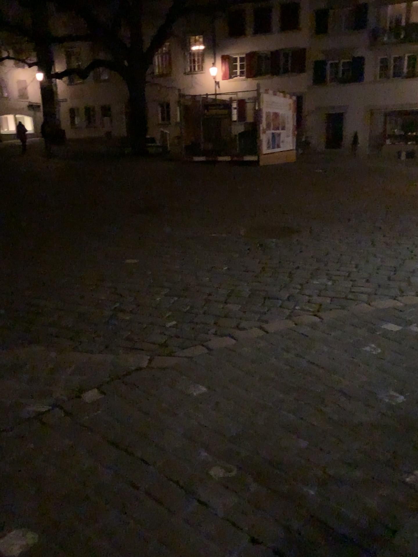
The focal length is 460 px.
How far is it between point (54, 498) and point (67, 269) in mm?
2953

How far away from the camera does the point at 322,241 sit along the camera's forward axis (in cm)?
497

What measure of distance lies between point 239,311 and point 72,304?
128 centimetres

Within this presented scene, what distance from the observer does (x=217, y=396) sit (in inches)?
86.9

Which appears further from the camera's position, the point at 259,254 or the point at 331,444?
the point at 259,254

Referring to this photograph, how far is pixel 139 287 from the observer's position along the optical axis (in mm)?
3822

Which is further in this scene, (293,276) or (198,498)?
(293,276)

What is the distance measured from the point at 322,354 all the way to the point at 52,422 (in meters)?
1.43

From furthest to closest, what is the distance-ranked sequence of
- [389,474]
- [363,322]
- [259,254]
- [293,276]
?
1. [259,254]
2. [293,276]
3. [363,322]
4. [389,474]

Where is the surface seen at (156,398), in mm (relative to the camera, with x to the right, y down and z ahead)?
(-246, 603, 2213)

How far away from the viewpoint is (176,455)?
1792mm

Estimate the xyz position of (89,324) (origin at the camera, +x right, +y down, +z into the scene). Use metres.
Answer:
(-0.81, 0.35, 3.15)

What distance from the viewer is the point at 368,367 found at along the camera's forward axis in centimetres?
237

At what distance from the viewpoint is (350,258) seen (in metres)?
4.33

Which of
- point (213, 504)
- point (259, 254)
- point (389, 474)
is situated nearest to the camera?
point (213, 504)

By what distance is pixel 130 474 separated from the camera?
1.69m

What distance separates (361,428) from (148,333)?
1.51 meters

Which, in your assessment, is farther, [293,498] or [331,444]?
[331,444]

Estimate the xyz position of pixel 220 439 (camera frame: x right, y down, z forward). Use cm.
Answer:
(5, 68, 187)

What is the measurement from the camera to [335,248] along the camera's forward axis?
4699 millimetres

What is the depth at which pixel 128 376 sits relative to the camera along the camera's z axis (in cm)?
244

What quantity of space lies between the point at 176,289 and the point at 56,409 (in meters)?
1.72

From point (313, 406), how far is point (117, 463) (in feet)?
2.90
